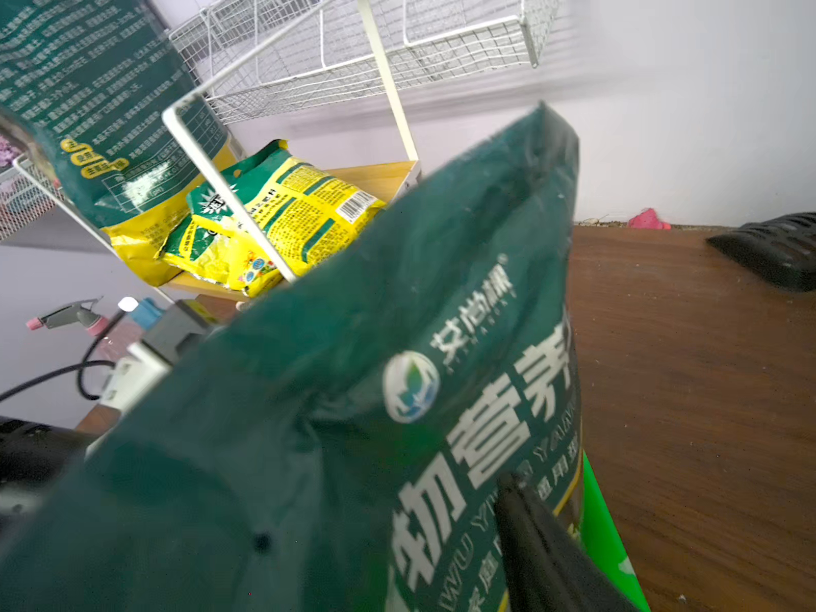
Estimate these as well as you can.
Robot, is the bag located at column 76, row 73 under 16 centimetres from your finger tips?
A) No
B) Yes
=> A)
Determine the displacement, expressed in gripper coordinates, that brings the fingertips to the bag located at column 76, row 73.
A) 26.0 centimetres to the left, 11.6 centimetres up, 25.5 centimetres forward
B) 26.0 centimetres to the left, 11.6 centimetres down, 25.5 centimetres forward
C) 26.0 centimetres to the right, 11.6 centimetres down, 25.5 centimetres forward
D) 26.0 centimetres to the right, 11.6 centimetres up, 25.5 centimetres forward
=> A)
